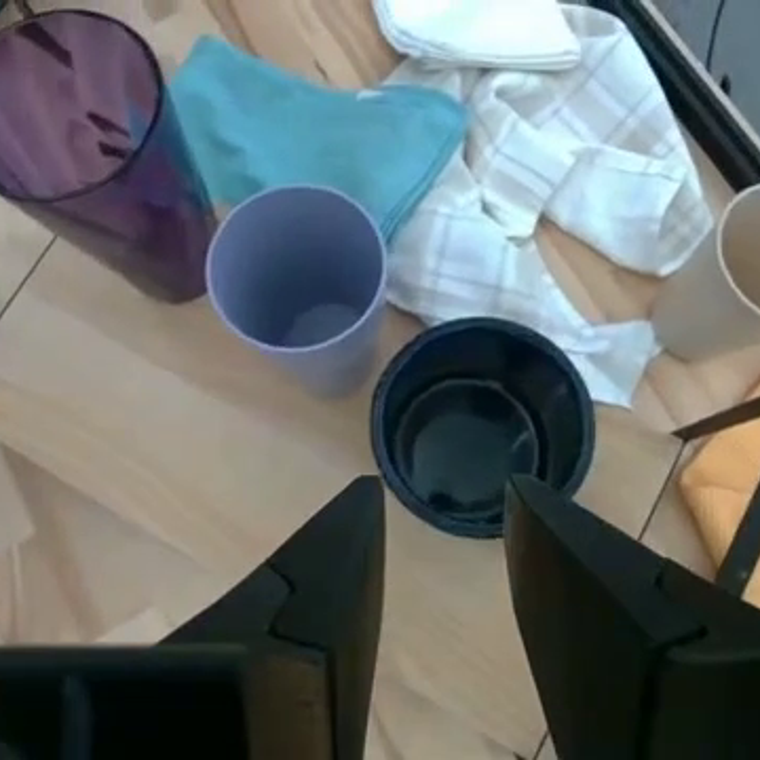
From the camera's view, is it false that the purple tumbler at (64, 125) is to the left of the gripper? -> No
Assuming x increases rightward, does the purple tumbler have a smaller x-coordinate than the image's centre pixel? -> Yes
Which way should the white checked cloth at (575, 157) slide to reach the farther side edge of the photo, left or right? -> Left
